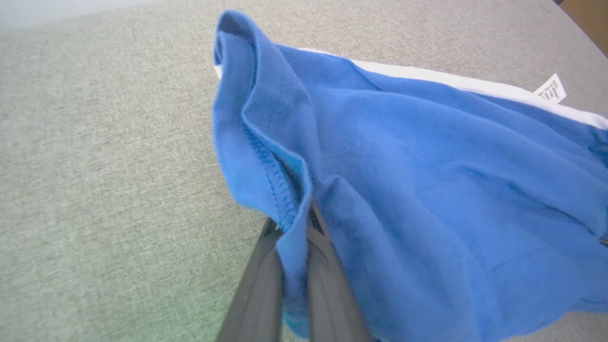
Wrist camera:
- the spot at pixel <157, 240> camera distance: 10.9 cm
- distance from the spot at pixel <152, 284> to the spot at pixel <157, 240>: 2.0 cm
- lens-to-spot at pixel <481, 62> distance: 22.2 cm
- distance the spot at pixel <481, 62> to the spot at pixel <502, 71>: 2.4 cm
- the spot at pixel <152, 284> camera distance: 10.2 cm
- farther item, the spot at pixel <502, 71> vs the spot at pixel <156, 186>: the spot at pixel <502, 71>
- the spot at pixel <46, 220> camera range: 10.3 cm
